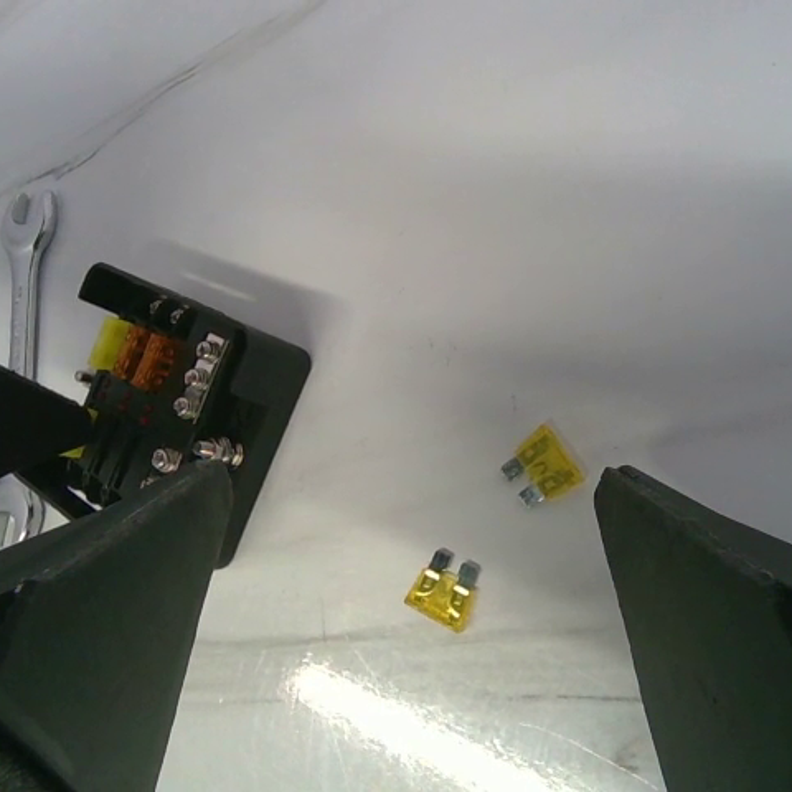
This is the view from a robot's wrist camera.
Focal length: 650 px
Depth-wise, along the approach, the small yellow fuse at (x=543, y=457) lies in front of the fingers by 2.3cm.
Depth-wise, along the approach, the wrench lies in front of the fingers by 6.1cm.
Centering the tool tip on the wrench calls for a sideways translation of 17.3cm to the left.
